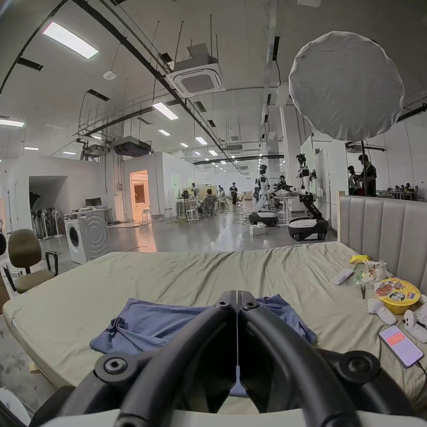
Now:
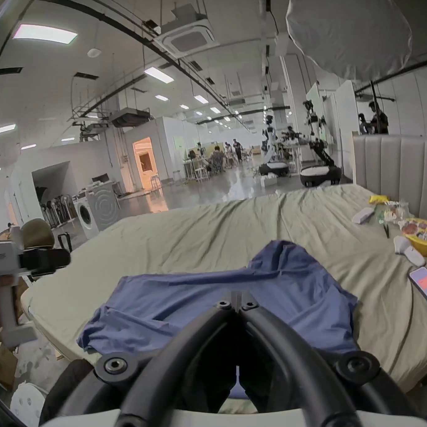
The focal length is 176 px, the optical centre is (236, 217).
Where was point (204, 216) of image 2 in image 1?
[192, 265]
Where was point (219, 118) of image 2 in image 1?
[216, 161]
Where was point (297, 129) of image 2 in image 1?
[289, 180]
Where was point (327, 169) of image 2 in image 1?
[314, 222]
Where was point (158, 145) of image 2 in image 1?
[154, 179]
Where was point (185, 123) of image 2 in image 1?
[183, 161]
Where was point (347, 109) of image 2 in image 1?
[337, 163]
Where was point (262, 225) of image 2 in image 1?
[247, 281]
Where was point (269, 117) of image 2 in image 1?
[263, 167]
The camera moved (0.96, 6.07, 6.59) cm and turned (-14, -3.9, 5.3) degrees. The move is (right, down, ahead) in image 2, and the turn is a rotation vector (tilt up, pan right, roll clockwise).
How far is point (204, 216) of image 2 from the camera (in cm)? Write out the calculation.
Match in image 1: (192, 265)
Lens distortion: small
Corrected for the turn = (192, 265) rotated by (14, 3.9, -5.3) degrees = (208, 224)
Parallax in y = 224 - 216 = 8 px, too small to triangulate
Estimated depth ≈ 100.5 cm
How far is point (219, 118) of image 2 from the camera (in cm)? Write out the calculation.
Match in image 1: (216, 161)
Lens distortion: too large to triangulate
Estimated depth ≈ 676.2 cm
